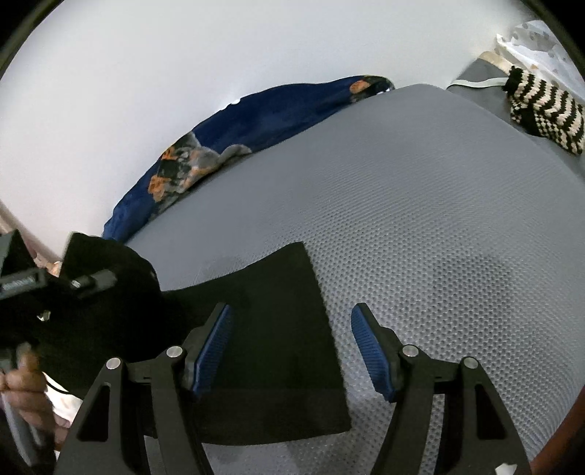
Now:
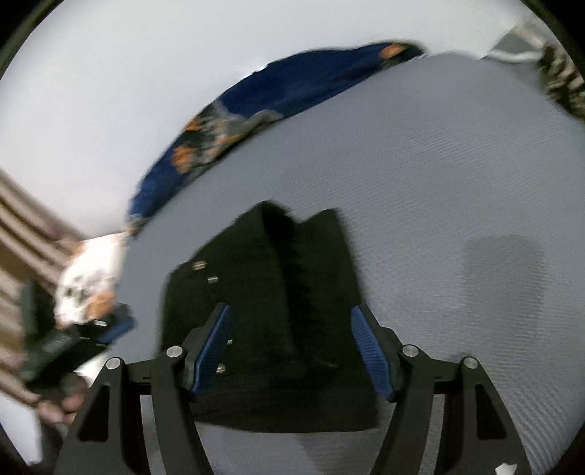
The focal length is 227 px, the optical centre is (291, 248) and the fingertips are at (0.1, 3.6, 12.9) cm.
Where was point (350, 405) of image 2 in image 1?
[330, 411]
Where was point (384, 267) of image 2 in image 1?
[351, 290]
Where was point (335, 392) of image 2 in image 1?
[317, 398]
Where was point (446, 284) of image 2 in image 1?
[414, 302]
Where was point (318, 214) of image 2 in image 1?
[286, 246]
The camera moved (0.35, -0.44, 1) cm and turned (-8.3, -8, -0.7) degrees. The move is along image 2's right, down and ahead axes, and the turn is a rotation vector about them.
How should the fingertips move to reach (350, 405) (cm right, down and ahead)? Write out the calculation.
Same point in image 1: (330, 411)
Lens distortion: too large to triangulate
Estimated depth: about 13.5 cm
Right of the camera: about 4.4 cm
Down from the camera: about 11.8 cm
From the fingertips = (right, down, depth) - fingertips = (4.4, 11.8, 13.5) - (0.1, 3.6, 12.9) = (4.3, 8.2, 0.6) cm
Is that point where the fingertips would close? no
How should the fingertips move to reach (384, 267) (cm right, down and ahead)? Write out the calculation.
Same point in image 1: (351, 290)
Lens distortion: small
With the camera's turn undone = (351, 290) rotated by (8.3, 8, 0.7) degrees = (385, 259)
Shift in y = 259 - 267 = -8 px, too small to triangulate
Estimated depth: about 18.2 cm
Right of the camera: about 8.0 cm
Down from the camera: about 1.6 cm
From the fingertips = (right, down, depth) - fingertips = (8.0, 1.6, 18.2) - (0.1, 3.6, 12.9) = (7.9, -2.0, 5.3) cm
Is that point where the fingertips would close? no
